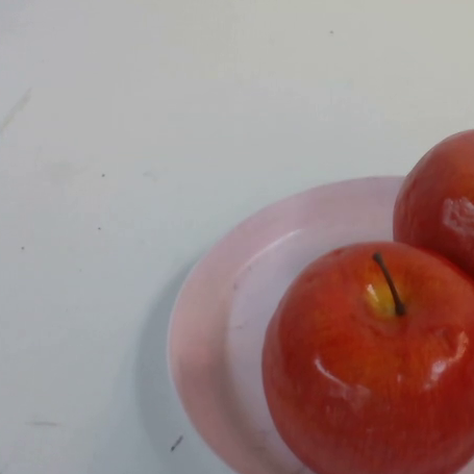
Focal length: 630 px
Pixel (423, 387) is 69 mm above the tabletop.
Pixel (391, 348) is 77 mm above the tabletop.
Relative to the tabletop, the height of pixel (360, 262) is 81 mm.
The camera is 222 mm above the tabletop.
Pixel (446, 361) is 71 mm above the tabletop.
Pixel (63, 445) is 0 mm above the tabletop.
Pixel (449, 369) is 69 mm above the tabletop.
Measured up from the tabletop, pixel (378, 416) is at 66 mm.
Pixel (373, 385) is 73 mm above the tabletop.
